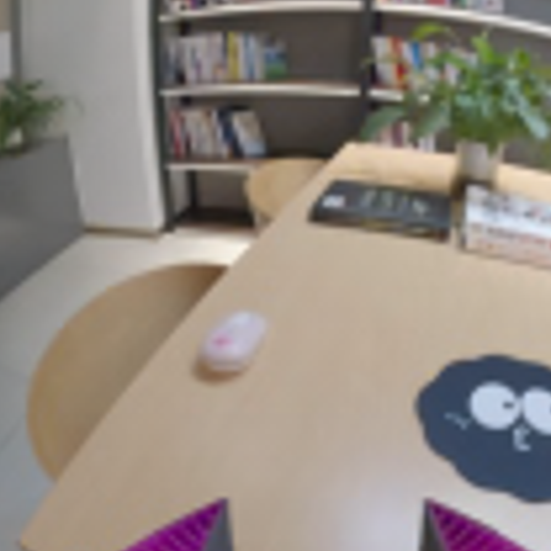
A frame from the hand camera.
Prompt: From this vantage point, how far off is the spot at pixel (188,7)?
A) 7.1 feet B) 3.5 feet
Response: A) 7.1 feet

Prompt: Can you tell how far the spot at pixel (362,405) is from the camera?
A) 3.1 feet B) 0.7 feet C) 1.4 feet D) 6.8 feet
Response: C) 1.4 feet

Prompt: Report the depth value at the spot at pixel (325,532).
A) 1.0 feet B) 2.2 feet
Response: A) 1.0 feet

